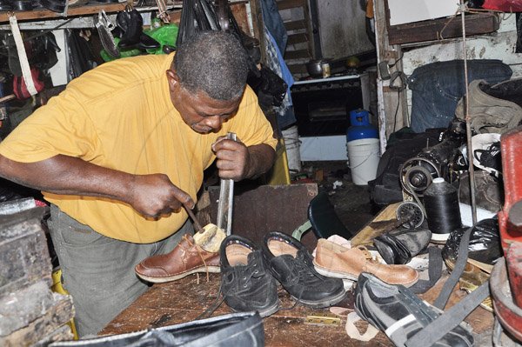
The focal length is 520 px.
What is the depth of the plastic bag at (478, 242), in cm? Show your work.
Opposite edges: (442, 249), (501, 249)
Physical size across the view: about 25.6 cm
Size in the image = 501 - 442 = 59 px
Distance = focal length * physical size / size in the image = 520 * 25.6 / 59 = 225.6 cm
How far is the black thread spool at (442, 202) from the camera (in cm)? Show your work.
Opposite edges: (437, 178), (445, 234)
Physical size across the view: about 28.3 cm
Size in the image = sqrt((445 - 437)^2 + (234 - 178)^2) = 57 px
Distance = focal length * physical size / size in the image = 520 * 28.3 / 57 = 258.2 cm
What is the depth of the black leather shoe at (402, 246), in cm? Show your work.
Opposite edges: (373, 244), (431, 237)
Physical size across the view: about 26.5 cm
Size in the image = sqrt((431 - 373)^2 + (244 - 237)^2) = 58 px
Distance = focal length * physical size / size in the image = 520 * 26.5 / 58 = 237.6 cm
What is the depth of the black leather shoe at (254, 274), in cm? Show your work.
Opposite edges: (237, 235), (237, 311)
Physical size across the view: about 31.6 cm
Size in the image = 311 - 235 = 76 px
Distance = focal length * physical size / size in the image = 520 * 31.6 / 76 = 216.2 cm
